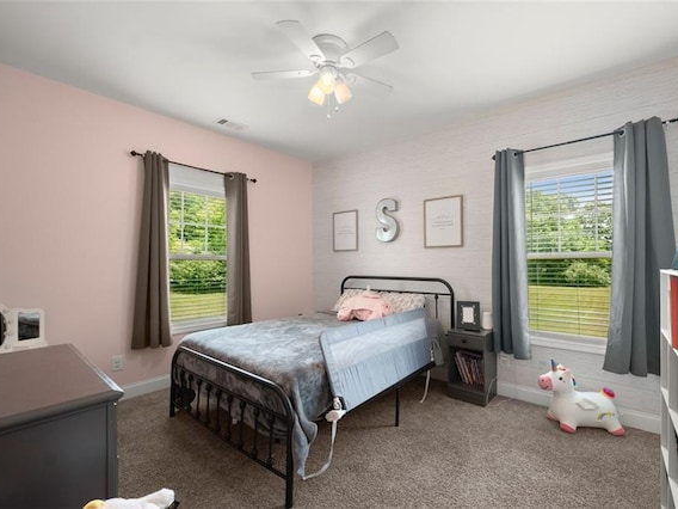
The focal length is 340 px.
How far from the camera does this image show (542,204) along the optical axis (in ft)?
9.76

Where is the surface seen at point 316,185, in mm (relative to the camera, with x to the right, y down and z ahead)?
(-300, -952, 4735)

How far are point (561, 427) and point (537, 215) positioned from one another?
1.71 m

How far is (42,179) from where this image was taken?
8.73 ft

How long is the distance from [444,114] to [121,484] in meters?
3.67

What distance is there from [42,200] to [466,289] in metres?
3.67

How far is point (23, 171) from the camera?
2581 millimetres

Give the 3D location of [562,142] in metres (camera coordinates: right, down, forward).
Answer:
(1.86, -0.92, 2.78)

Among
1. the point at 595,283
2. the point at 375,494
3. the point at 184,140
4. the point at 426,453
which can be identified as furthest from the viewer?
the point at 184,140

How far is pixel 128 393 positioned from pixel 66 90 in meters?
2.58

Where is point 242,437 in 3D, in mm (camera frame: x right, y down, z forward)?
(-613, 1176, 2198)

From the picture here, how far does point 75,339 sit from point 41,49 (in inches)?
83.2

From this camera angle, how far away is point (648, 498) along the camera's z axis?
5.65 ft

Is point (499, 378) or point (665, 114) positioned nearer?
point (665, 114)

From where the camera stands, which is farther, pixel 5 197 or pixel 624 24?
pixel 5 197

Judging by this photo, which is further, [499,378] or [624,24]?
[499,378]

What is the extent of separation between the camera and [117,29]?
2081 millimetres

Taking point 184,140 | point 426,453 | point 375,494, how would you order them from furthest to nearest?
point 184,140 → point 426,453 → point 375,494

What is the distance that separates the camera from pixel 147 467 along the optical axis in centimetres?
207

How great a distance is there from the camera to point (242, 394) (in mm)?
2023

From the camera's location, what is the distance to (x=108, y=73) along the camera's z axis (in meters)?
2.56

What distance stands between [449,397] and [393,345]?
0.95 metres

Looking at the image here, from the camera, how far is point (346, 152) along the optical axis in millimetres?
4311
